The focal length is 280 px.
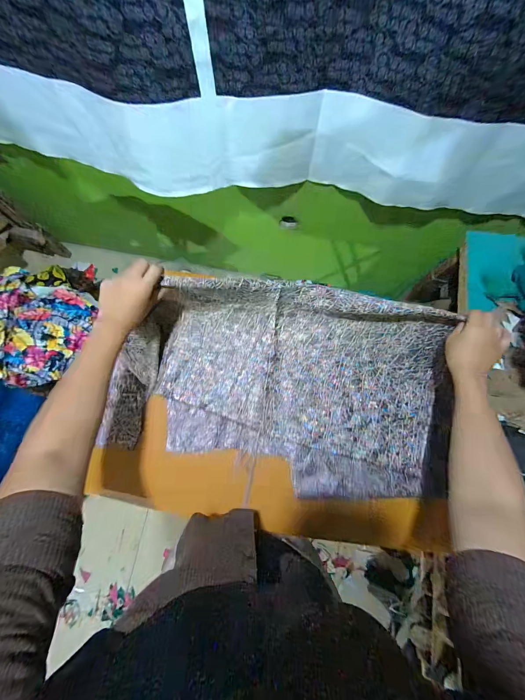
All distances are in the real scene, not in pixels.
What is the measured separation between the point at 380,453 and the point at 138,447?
1.553 feet

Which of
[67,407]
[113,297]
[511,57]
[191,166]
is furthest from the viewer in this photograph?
[191,166]

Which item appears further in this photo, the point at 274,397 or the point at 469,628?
the point at 274,397

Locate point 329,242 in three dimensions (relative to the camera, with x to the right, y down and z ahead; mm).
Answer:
(272, -431, 1134)

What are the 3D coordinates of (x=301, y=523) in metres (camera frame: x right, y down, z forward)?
(0.071, 0.317, 0.514)

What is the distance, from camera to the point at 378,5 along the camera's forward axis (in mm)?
436

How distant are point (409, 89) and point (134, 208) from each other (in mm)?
989

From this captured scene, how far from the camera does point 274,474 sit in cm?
53.8

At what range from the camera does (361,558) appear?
1.113 meters

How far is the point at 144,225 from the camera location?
1187mm

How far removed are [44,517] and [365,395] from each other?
1.725ft

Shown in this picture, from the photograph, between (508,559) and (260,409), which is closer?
(508,559)

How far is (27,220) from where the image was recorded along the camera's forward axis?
1090 mm

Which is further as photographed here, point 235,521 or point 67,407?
point 235,521

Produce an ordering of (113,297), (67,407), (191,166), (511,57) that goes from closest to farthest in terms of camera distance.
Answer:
(67,407)
(113,297)
(511,57)
(191,166)

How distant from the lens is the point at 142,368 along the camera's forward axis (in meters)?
0.550

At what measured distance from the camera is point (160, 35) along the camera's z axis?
1.502 feet

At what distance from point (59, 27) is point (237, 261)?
3.026 feet

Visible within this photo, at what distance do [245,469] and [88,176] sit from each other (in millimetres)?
1113

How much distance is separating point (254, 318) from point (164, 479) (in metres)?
0.361

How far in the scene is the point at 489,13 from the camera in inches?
16.14

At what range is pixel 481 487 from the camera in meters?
0.313

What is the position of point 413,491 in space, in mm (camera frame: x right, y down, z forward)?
(285, 266, 530)
